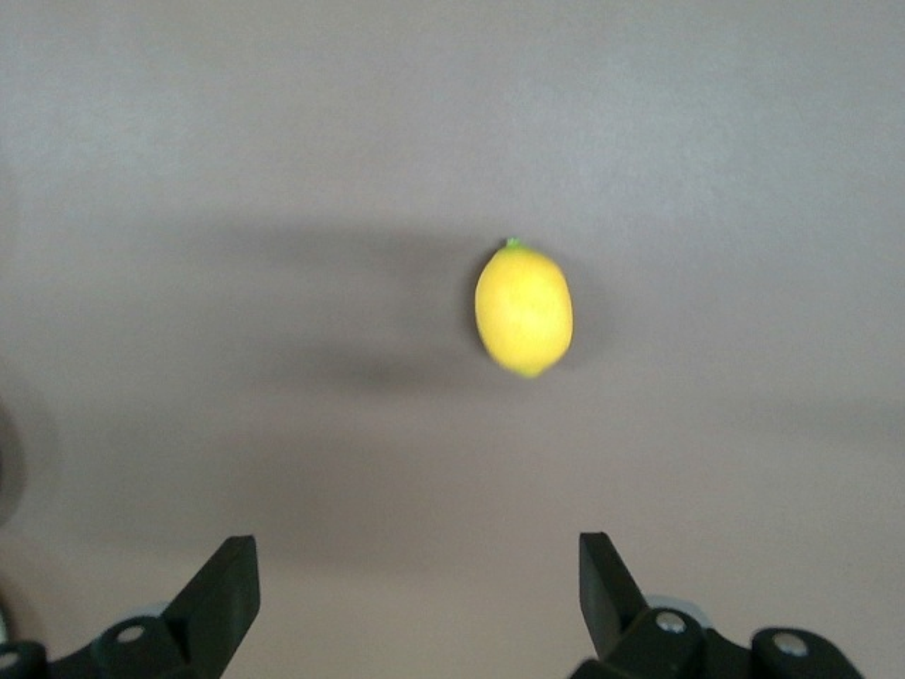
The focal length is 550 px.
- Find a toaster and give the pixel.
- No toaster in view
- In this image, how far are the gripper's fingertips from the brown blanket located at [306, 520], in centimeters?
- No brown blanket in view
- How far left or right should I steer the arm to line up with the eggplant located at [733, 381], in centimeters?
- No eggplant in view
